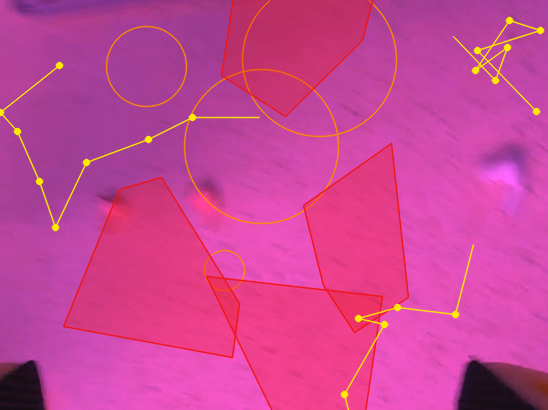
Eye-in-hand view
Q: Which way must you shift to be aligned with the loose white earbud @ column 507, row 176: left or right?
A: right
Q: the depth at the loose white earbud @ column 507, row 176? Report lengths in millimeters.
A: ~301 millimeters
